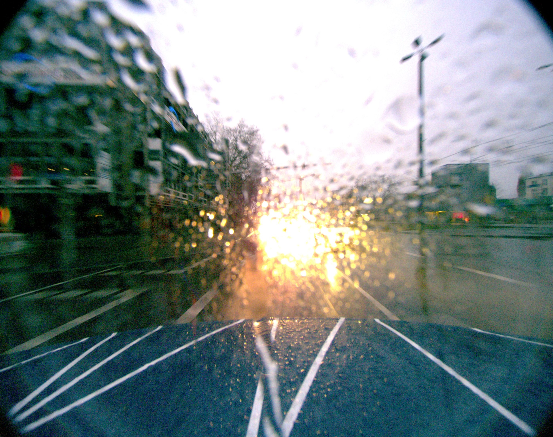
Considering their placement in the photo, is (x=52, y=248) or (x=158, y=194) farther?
(x=158, y=194)

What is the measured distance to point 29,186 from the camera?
16.2 m

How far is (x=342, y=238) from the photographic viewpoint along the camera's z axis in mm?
11321

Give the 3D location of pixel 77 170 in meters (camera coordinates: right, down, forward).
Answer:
(-17.17, -4.28, 16.63)

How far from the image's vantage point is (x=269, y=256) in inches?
342

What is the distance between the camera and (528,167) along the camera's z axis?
16.4 m

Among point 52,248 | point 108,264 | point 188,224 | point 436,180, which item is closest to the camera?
point 108,264

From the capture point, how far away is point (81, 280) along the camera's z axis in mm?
6143

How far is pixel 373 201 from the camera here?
41644 millimetres

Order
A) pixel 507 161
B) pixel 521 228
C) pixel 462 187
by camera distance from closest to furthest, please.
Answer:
pixel 507 161 → pixel 521 228 → pixel 462 187

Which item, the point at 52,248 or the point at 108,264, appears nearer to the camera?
the point at 108,264

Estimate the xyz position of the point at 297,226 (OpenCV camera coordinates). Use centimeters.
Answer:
(299, 84, 2968)

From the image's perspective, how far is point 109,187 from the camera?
15397mm

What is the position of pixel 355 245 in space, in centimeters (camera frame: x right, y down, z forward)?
(402, 129, 1001)

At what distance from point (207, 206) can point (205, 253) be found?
2879 centimetres

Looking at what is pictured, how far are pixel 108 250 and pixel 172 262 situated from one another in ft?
20.1

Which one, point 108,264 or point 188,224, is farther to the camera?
point 188,224

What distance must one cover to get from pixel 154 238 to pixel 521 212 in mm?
123844

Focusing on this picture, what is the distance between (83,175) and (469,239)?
31.6m

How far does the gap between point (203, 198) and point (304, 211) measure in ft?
112

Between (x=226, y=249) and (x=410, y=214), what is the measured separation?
63075 mm

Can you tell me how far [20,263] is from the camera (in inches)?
368

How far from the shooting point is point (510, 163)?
15892 millimetres
